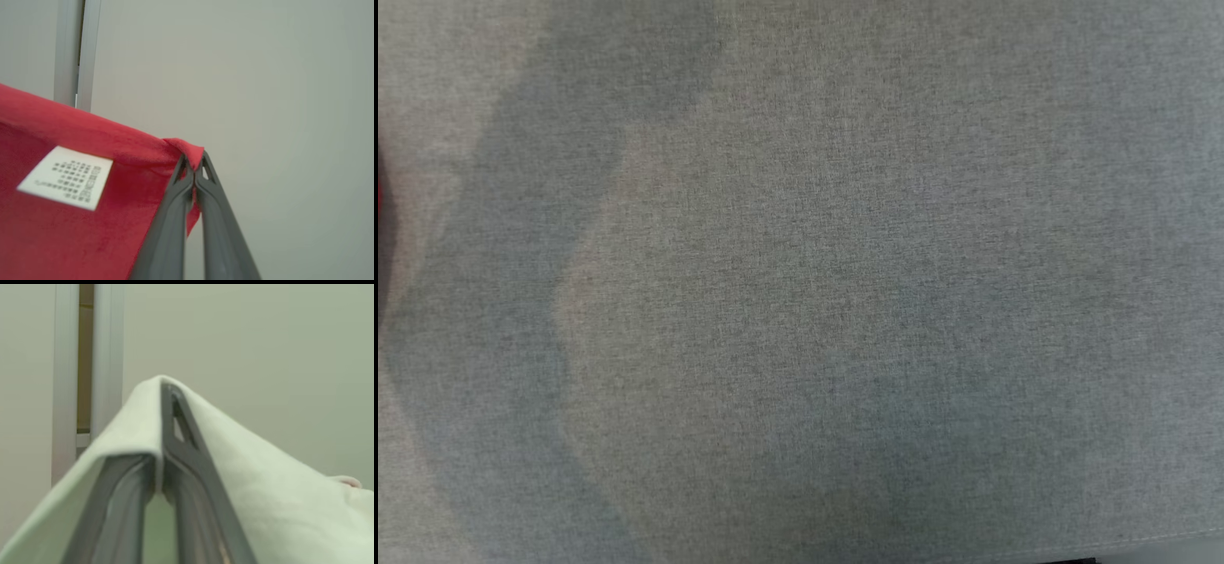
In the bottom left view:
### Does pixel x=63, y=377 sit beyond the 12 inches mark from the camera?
yep

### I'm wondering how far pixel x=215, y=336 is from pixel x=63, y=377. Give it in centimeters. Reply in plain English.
Straight-line distance, pixel x=63, y=377 to pixel x=215, y=336: 26.2 centimeters.

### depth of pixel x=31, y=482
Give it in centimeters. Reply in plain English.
Pixel x=31, y=482 sits 41.7 centimeters from the camera.

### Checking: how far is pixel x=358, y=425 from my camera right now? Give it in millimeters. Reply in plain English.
The depth of pixel x=358, y=425 is 846 millimeters.

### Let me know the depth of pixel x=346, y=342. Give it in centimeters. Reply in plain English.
The distance from the camera to pixel x=346, y=342 is 81.6 centimeters.

